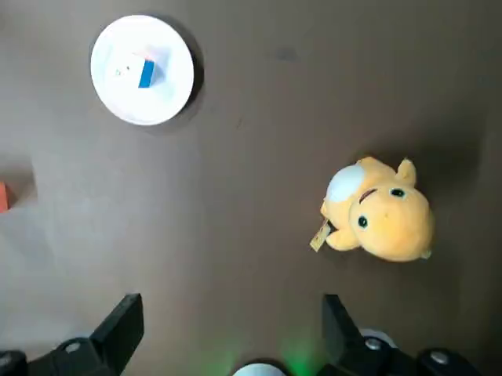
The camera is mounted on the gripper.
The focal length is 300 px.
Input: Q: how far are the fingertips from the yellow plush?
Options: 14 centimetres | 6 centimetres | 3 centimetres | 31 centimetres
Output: 31 centimetres
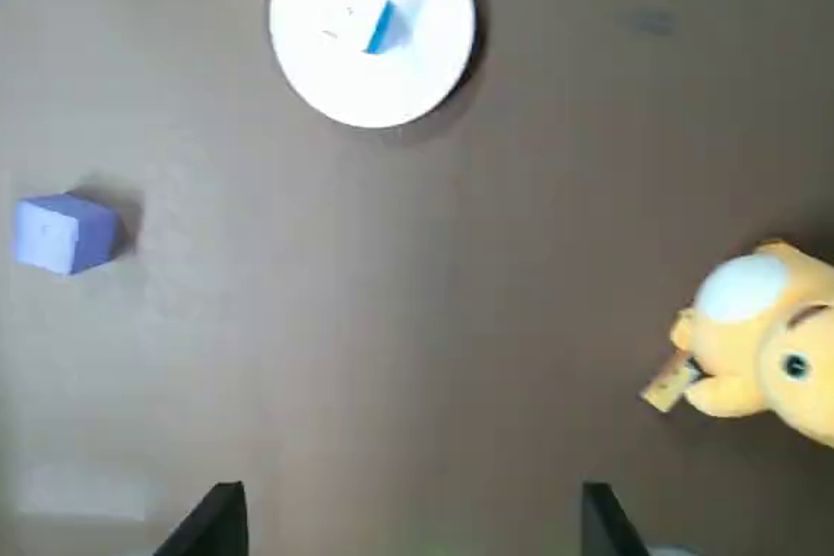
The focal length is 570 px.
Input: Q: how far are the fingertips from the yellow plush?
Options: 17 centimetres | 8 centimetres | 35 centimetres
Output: 35 centimetres
